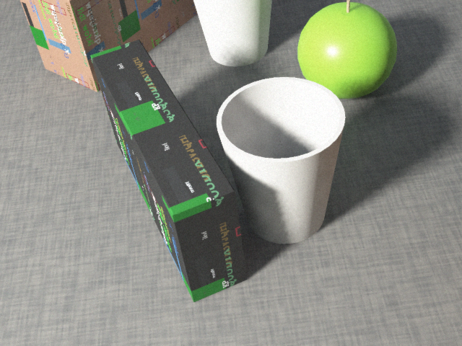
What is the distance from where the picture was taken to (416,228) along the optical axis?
17.53 inches

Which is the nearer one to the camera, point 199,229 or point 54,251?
point 199,229

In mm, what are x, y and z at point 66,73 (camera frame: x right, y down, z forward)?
(-150, -90, 597)

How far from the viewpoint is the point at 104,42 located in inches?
22.29

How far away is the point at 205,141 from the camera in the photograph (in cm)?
52.6

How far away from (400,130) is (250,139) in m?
0.136

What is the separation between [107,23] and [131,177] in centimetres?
14.5

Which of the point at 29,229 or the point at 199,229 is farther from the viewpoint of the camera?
the point at 29,229

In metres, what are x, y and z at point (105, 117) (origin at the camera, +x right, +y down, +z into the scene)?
(-0.107, -0.048, 0.559)

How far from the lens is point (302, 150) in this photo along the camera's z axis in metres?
0.456

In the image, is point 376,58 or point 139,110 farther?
point 376,58

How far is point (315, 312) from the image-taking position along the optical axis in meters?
0.408

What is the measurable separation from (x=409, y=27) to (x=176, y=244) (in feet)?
1.122

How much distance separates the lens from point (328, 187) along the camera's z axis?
0.421m

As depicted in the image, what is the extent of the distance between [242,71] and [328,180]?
20.4 cm

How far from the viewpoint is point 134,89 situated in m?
0.439

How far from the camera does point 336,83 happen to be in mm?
508
